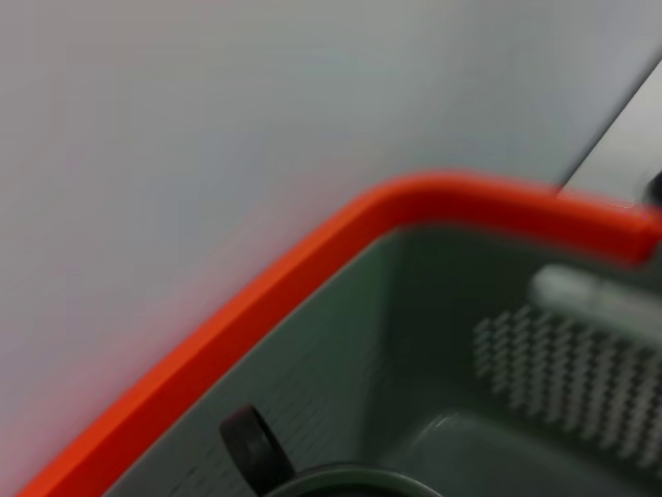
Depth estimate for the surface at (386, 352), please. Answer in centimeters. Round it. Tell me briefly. The depth is 34 centimeters.
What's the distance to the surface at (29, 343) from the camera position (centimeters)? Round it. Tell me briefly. Its depth is about 19 centimeters.
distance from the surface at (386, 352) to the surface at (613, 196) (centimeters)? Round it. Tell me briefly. About 28 centimeters, straight-line.
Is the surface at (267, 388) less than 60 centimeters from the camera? yep
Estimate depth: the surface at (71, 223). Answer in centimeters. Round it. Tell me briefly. Maybe 19 centimeters.
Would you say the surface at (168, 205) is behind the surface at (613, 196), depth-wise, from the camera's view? nope
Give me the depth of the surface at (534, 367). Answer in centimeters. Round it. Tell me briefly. 34 centimeters, roughly.
